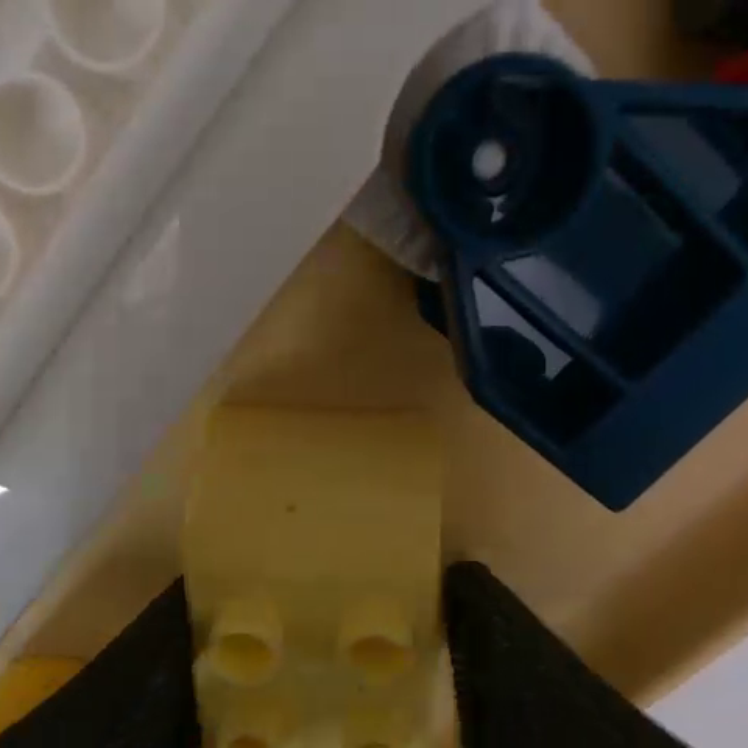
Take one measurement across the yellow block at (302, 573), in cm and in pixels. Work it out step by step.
Real span ≈ 3.1 cm
Edges: (185, 578), (441, 569)
Apparent span = √((441 - 185)² + (578 - 569)²) = 256 px
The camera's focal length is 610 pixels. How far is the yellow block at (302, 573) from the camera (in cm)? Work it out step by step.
Distance from the camera = focal length × real span / apparent span = 610 × 3.1 / 256 = 7.4 cm
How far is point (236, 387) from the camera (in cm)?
8.8
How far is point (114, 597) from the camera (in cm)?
10.1
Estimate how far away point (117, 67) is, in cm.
6.6
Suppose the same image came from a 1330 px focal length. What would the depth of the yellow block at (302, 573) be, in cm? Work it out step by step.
Distance from the camera = focal length × real span / apparent span = 1330 × 3.1 / 256 = 16.1 cm
